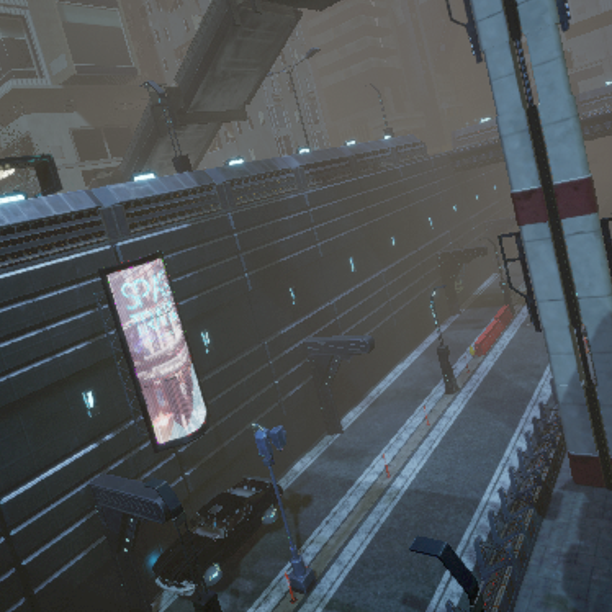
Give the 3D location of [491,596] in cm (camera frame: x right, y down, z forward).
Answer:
(451, 708, 1403)

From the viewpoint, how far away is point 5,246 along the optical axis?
50.6ft

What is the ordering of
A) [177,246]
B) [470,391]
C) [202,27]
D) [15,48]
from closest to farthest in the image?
[177,246]
[202,27]
[470,391]
[15,48]

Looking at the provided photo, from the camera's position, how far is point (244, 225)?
76.1ft

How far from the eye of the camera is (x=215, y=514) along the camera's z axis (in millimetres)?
18720

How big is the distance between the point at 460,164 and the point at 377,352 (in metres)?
20.5

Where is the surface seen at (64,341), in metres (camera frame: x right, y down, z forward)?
(-7.65, 1.05, 16.17)

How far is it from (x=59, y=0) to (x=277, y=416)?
107ft

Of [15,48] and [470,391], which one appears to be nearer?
[470,391]

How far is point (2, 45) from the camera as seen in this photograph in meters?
34.2

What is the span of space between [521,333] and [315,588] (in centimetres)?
2230

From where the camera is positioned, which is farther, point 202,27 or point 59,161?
point 59,161

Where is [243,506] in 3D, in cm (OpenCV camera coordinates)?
(-231, 695, 1907)

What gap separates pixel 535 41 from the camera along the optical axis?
15.1 m

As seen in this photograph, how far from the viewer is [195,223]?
68.5 ft

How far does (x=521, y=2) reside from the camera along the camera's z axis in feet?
49.0

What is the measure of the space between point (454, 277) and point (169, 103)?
24531 mm

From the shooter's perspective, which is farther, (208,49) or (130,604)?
(208,49)

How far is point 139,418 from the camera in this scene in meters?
18.1

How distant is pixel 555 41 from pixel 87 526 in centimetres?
2012

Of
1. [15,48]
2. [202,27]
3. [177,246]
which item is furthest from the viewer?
[15,48]

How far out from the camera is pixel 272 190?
2583 cm

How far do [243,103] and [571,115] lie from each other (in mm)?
18182
